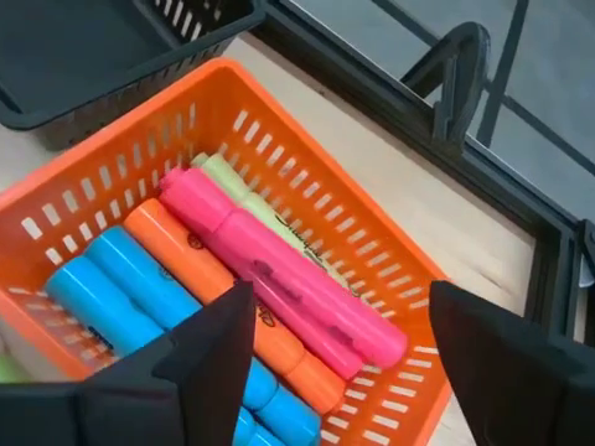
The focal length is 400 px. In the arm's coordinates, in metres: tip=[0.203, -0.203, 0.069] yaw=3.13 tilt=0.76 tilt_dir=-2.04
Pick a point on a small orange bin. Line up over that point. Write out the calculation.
Small orange bin: at (403, 268)
Going straight down, the gripper lands at: (263, 314)
Offset right in the image ~ 0.054 m
Offset up in the image ~ 0.020 m
Image right, in the arm's axes = (cos(yaw), sin(yaw)) = (cos(3.13), sin(3.13)) = (-1.000, 0.012)
Image up, in the arm's axes = (-sin(yaw), cos(yaw)) = (-0.012, -1.000)
Move = offset right * image right + offset up * image up = 0.054 * (-1.000, 0.012) + 0.020 * (-0.012, -1.000) = (-0.054, -0.019) m
Goal = tip + move = (0.203, -0.203) + (-0.054, -0.019) = (0.149, -0.222) m
Distance to move = sqrt((-0.054)**2 + (-0.019)**2) = 0.057 m
Lined up before the move (within 0.02 m)? 0.057 >= 0.02, so no
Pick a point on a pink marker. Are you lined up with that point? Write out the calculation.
Pink marker: at (277, 273)
Going straight down, the gripper lands at: (263, 314)
Offset right in the image ~ 0.003 m
Offset up in the image ~ 0.016 m
Image right, in the arm's axes = (cos(yaw), sin(yaw)) = (cos(3.13), sin(3.13)) = (-1.000, 0.012)
Image up, in the arm's axes = (-sin(yaw), cos(yaw)) = (-0.012, -1.000)
Move = offset right * image right + offset up * image up = 0.003 * (-1.000, 0.012) + 0.016 * (-0.012, -1.000) = (-0.003, -0.016) m
Goal = tip + move = (0.203, -0.203) + (-0.003, -0.016) = (0.200, -0.219) m
Distance to move = sqrt((-0.003)**2 + (-0.016)**2) = 0.016 m
Lined up (within 0.02 m)? 0.016 < 0.02, so yes
